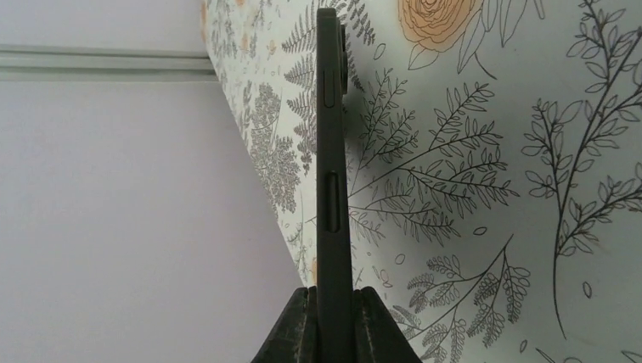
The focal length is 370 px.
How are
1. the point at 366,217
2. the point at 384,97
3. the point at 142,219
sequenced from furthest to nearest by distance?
the point at 142,219 → the point at 366,217 → the point at 384,97

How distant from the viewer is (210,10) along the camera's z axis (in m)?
0.416

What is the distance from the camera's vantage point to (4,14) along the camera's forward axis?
0.398 meters

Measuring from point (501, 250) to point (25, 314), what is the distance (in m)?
0.308

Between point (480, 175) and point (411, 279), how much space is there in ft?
0.193

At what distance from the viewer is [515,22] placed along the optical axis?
3.94 inches

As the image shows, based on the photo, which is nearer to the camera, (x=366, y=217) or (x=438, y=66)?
(x=438, y=66)

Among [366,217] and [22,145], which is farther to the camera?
[22,145]

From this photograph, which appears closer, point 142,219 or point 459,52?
point 459,52

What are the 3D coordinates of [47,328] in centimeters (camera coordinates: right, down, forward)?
(-18.8, 10.1, 25.6)

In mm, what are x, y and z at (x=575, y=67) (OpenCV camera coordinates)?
(63, -28, 88)

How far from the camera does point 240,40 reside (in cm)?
32.6

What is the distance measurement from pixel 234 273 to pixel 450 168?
23.9 centimetres

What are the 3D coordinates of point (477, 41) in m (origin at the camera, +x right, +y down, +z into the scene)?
(0.049, -0.043, 0.112)

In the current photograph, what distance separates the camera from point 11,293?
266 millimetres

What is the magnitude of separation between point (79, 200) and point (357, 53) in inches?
11.55

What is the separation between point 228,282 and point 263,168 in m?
0.101

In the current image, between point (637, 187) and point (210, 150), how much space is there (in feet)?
1.276

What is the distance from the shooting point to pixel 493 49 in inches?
4.22

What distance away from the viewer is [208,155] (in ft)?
1.338

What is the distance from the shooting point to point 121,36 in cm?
45.9

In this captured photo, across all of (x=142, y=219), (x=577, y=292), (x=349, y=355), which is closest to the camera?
(x=349, y=355)

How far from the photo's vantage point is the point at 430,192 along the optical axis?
0.453 feet
